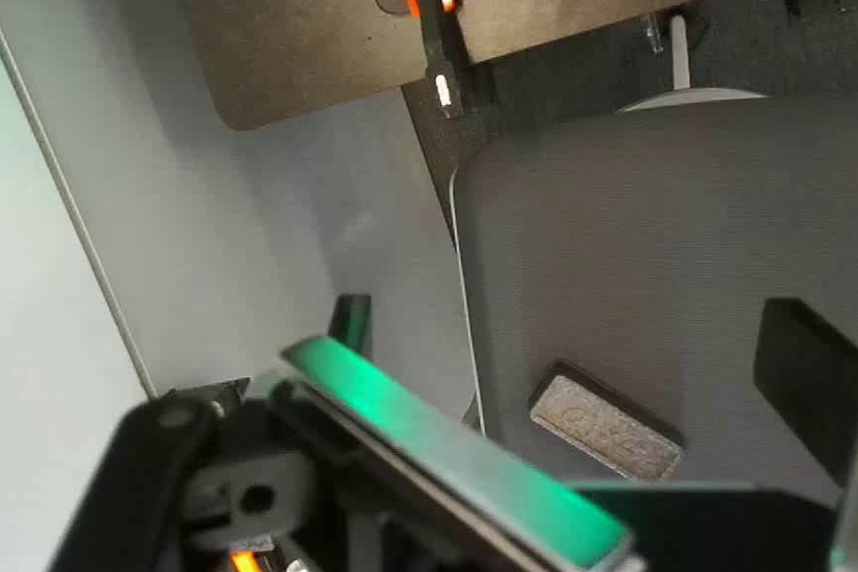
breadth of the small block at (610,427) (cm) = 5.9
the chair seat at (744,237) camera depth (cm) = 56.9
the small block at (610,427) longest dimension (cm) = 13.3
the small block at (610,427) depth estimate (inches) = 24.1
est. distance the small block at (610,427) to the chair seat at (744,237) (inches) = 7.6
